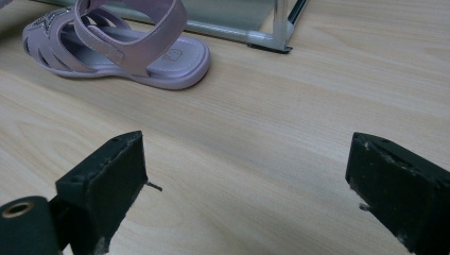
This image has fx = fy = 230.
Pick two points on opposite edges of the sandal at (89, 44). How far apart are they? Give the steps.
True size ≈ 15.9 cm
Edge pixels: (24, 44), (205, 44)
Size in pixels = 205 - 24 = 181 px
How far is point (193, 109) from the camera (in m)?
0.179
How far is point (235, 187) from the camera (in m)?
0.142
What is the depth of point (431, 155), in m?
0.136
